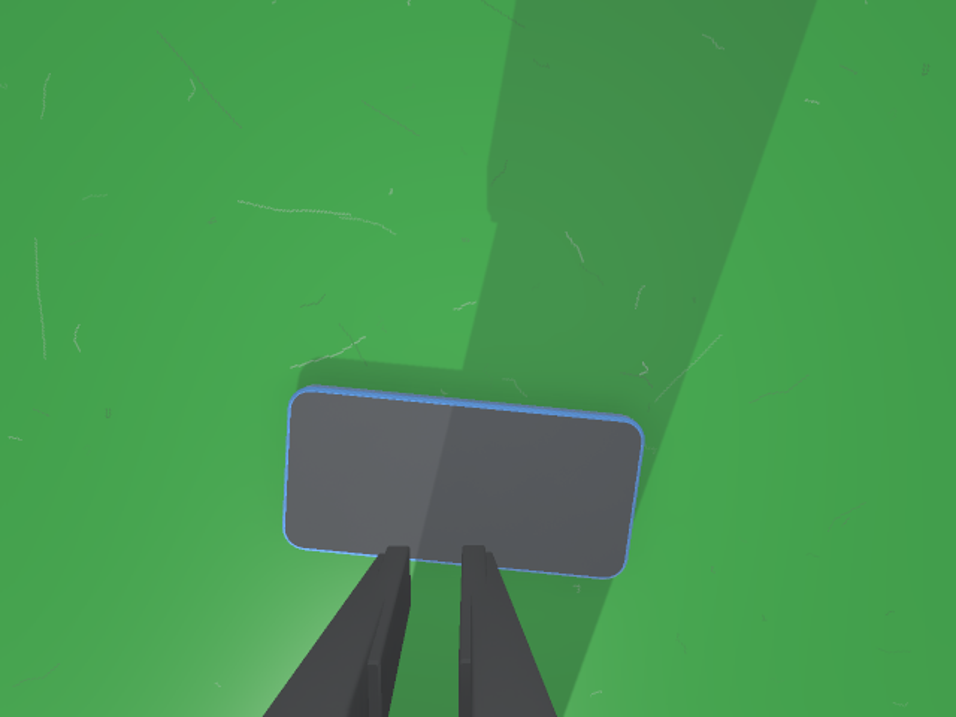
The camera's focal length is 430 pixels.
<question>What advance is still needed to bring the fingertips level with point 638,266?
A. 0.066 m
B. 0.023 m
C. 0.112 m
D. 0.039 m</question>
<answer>A. 0.066 m</answer>
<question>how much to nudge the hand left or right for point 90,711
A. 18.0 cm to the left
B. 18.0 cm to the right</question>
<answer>A. 18.0 cm to the left</answer>
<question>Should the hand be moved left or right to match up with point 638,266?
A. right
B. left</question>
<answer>A. right</answer>
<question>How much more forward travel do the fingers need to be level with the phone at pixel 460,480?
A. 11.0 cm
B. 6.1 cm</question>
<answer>B. 6.1 cm</answer>
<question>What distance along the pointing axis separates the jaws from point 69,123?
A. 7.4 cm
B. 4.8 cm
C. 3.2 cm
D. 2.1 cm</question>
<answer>A. 7.4 cm</answer>
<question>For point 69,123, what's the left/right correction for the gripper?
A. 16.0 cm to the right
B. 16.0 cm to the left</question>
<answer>B. 16.0 cm to the left</answer>
